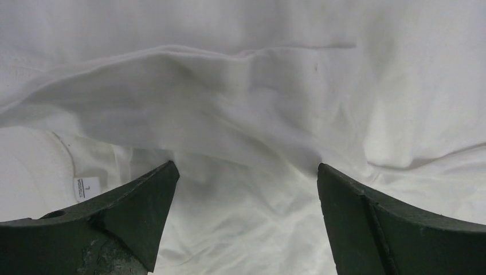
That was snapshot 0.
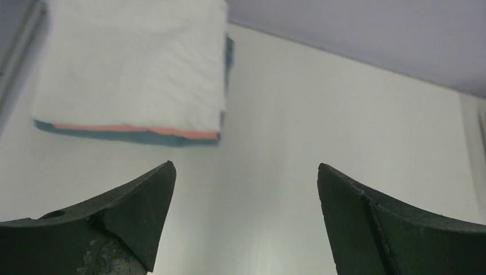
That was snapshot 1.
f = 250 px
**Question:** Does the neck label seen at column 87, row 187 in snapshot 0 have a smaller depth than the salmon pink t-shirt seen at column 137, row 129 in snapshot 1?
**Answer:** yes

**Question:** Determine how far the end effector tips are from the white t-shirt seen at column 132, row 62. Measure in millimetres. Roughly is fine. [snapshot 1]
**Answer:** ~295 mm

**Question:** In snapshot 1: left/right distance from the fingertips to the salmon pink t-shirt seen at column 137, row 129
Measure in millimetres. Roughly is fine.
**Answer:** left 152 mm

